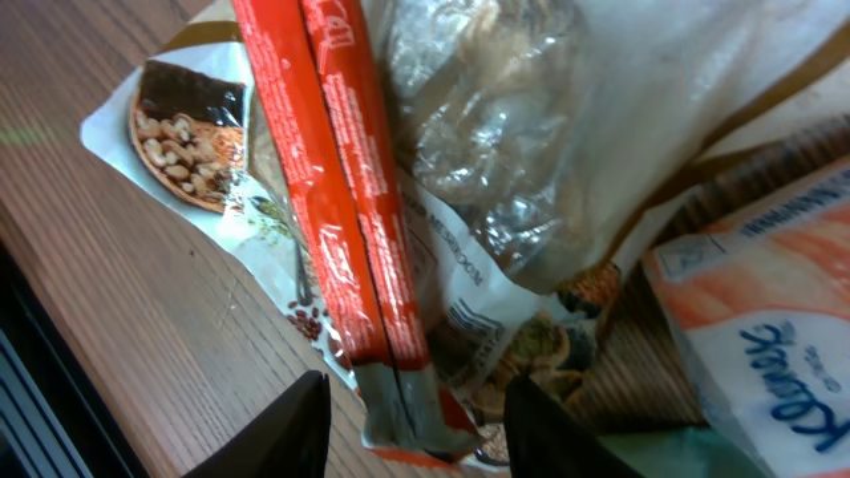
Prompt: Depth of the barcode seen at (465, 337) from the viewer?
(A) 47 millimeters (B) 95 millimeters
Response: B

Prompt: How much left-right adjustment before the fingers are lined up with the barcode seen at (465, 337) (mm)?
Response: 10 millimeters right

